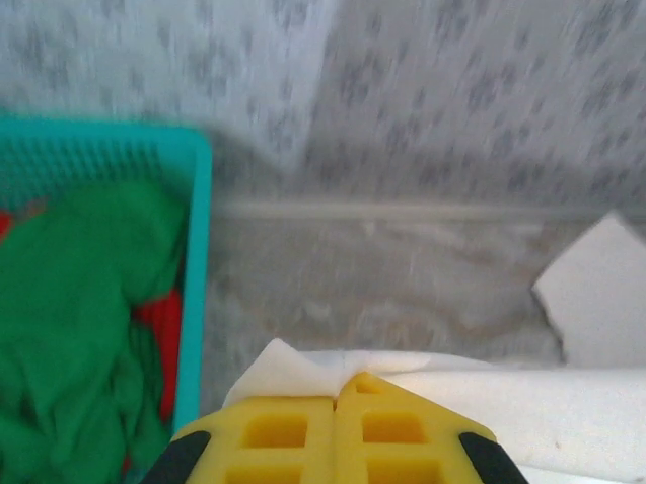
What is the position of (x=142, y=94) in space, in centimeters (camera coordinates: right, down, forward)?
(-14.5, -11.9, 32.0)

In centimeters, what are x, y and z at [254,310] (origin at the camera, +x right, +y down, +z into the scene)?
(-6.7, 6.7, 39.1)

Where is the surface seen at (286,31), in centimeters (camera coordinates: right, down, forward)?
(-2.6, -14.8, 27.9)

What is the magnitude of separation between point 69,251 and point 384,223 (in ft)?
1.00

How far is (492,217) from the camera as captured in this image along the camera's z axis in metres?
0.48

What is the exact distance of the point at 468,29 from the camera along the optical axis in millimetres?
286

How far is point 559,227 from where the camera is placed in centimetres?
48.7

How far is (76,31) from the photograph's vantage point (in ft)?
0.89

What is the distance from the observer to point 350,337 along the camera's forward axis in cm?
39.1

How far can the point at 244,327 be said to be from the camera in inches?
15.02

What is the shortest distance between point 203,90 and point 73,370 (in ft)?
0.74

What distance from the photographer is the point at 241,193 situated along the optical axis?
1.466 feet

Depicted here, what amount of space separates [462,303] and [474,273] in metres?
0.04

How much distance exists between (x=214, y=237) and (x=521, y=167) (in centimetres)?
34.9

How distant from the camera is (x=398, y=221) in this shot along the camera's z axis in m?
0.46

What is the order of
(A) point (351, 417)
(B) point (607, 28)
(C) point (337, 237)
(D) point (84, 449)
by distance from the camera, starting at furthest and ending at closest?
(C) point (337, 237), (B) point (607, 28), (D) point (84, 449), (A) point (351, 417)

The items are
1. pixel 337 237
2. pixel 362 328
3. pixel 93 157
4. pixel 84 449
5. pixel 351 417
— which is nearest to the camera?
pixel 351 417

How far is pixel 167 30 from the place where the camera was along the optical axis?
0.27m

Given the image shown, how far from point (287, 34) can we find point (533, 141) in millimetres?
275

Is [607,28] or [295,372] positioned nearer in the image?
[295,372]

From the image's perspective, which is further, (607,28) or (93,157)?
(93,157)

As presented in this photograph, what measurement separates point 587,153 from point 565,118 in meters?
0.08
